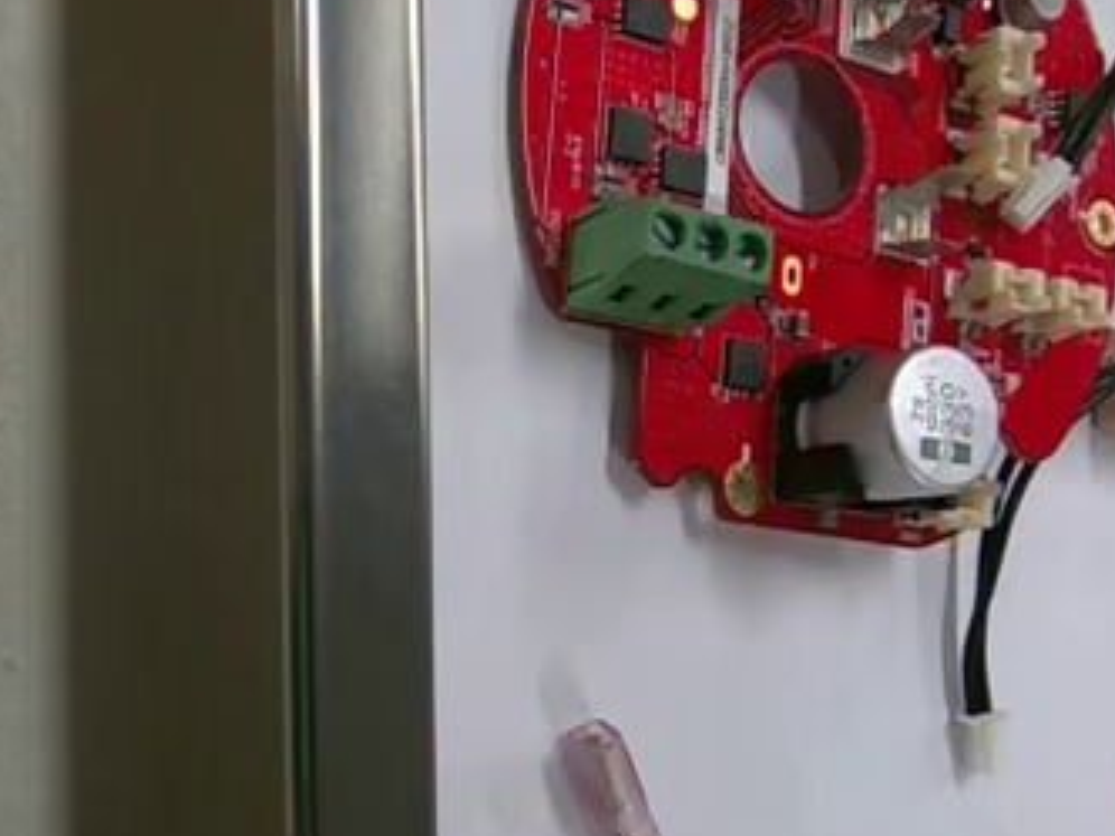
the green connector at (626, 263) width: 2.2 cm.
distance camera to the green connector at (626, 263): 14.1 cm.
